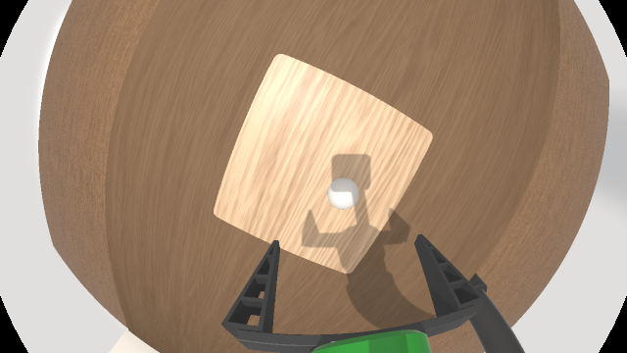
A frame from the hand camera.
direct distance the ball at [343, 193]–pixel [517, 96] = 375 mm.
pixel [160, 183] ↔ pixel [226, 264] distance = 180 mm.
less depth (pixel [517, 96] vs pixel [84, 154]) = Pixel [517, 96].
